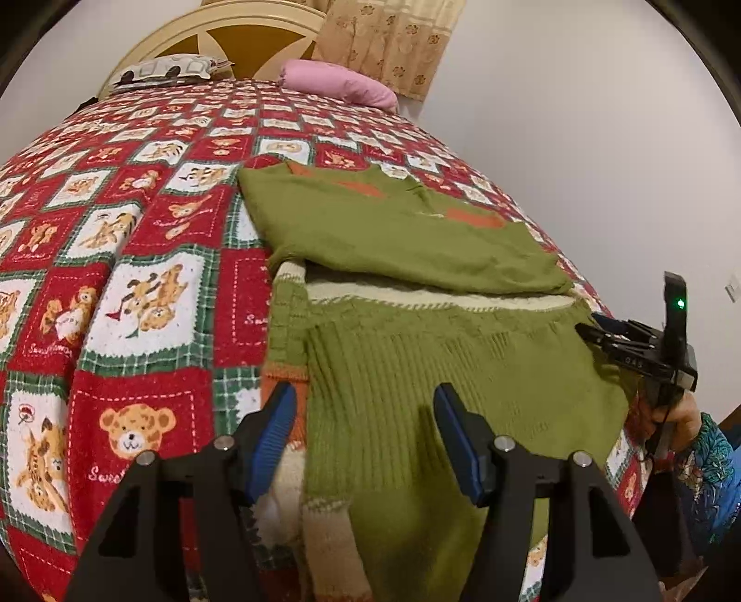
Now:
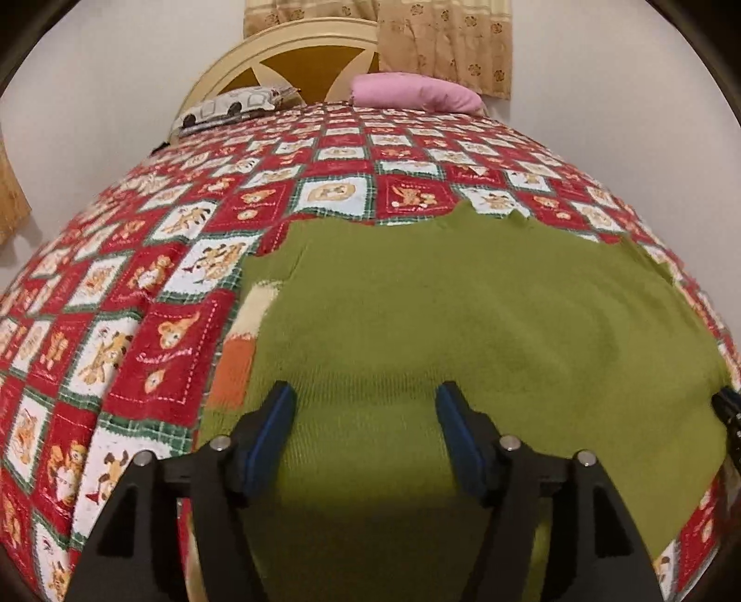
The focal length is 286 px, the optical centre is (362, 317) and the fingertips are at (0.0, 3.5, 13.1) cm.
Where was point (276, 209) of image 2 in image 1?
[243, 152]
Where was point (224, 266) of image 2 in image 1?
[213, 179]
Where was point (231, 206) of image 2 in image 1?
[205, 146]
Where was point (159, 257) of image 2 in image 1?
[149, 171]
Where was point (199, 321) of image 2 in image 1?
[212, 198]
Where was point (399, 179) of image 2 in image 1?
[330, 148]
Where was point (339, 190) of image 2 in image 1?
[290, 146]
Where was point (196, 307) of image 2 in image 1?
[200, 197]
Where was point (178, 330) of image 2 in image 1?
[188, 208]
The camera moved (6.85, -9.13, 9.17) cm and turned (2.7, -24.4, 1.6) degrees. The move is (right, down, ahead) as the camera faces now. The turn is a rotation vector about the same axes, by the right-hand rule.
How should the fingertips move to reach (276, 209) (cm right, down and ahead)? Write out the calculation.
Match in image 1: (243, 152)
Lens distortion: too large to triangulate
Depth ≈ 26.6 cm
Right of the camera ≈ -8.7 cm
Down from the camera ≈ -10.9 cm
Offset = (right, down, depth) - fingertips = (-8.7, -10.9, 26.6) - (0.0, 3.5, 13.1) = (-8.7, -14.4, 13.5) cm
Is that point where the fingertips would close? no
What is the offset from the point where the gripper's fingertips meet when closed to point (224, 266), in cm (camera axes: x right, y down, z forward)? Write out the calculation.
Match in image 1: (213, 179)
Lens distortion: too large to triangulate
Depth ≈ 21.0 cm
Right of the camera ≈ -11.2 cm
Down from the camera ≈ -4.1 cm
Offset = (right, down, depth) - fingertips = (-11.2, -4.1, 21.0) - (0.0, 3.5, 13.1) = (-11.2, -7.6, 7.9) cm
Is that point where the fingertips would close? no
